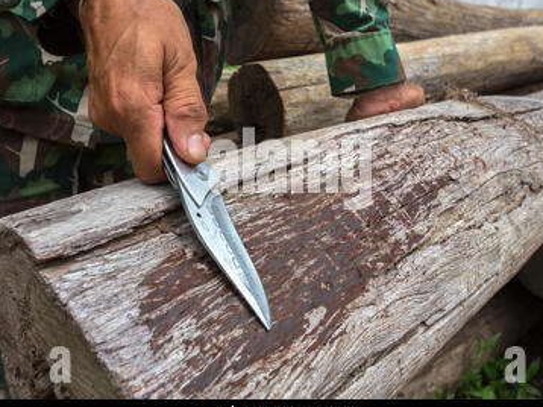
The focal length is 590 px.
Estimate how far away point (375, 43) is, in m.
0.749
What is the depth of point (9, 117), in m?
0.639
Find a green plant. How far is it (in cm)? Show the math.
Position in the image: (492, 378)
Edge pixels: (434, 392), (534, 375)
Size in the image = √((534 − 434)² + (392 − 375)²) = 101 px
Physical size ≈ 17.0 cm
Depth = focal length × physical size ÷ size in the image = 590 × 17.0 ÷ 101 = 99.3 cm
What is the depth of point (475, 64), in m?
1.247
